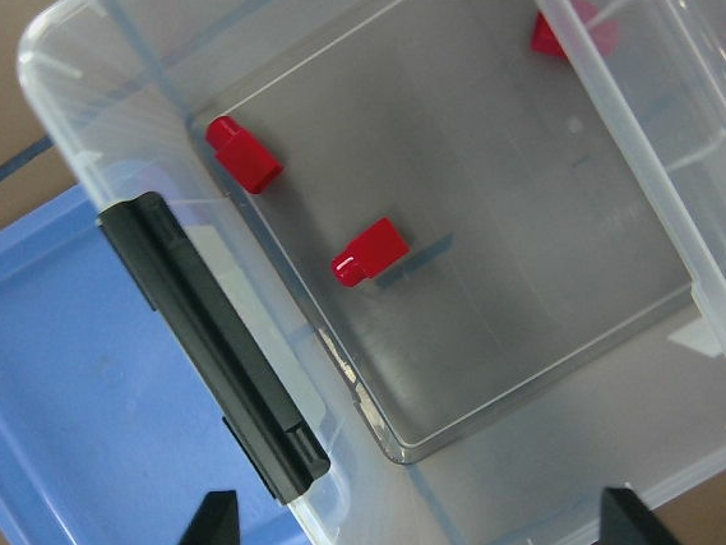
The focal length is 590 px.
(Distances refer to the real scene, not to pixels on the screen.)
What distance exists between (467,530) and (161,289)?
0.333m

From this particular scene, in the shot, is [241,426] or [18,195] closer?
[241,426]

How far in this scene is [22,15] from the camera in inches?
18.87

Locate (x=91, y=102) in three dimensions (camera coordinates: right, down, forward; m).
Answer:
(-0.157, -0.098, 0.346)

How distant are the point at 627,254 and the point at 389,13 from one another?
10.48 inches

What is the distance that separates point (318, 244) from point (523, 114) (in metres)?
0.192

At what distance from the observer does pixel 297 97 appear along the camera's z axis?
1.537ft

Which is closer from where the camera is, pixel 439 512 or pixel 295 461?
pixel 295 461

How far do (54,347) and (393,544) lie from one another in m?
0.320

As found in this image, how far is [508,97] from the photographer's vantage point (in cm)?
46.1

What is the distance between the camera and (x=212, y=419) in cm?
49.2

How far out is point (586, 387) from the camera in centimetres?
47.4

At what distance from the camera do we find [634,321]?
468 mm

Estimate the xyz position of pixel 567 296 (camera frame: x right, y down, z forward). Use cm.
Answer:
(16.4, 1.9, 47.0)

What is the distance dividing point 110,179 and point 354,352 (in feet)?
0.778

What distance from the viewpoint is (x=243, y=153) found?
43.9 cm

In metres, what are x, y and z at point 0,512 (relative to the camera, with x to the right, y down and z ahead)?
(-0.294, 0.195, 0.482)

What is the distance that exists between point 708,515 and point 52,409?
55.2 cm

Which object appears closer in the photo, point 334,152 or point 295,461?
point 295,461

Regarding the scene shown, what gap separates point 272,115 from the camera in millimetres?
470

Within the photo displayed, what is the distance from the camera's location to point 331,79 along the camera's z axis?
46.6 centimetres
